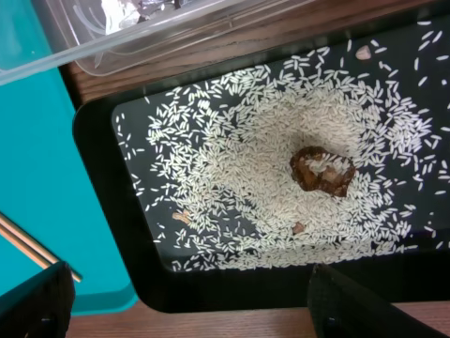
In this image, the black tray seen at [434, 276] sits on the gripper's right.
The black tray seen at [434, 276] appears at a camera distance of 22.3 cm.
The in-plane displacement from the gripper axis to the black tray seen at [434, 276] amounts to 18.1 cm right and 9.5 cm down.
